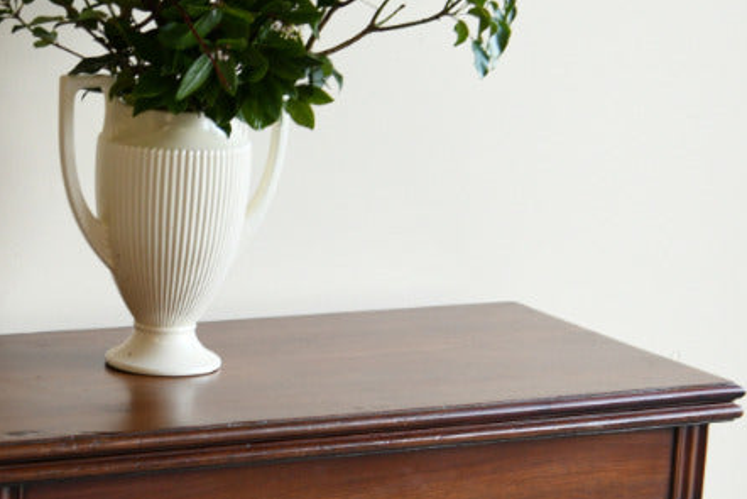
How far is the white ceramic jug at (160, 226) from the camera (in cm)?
209.8
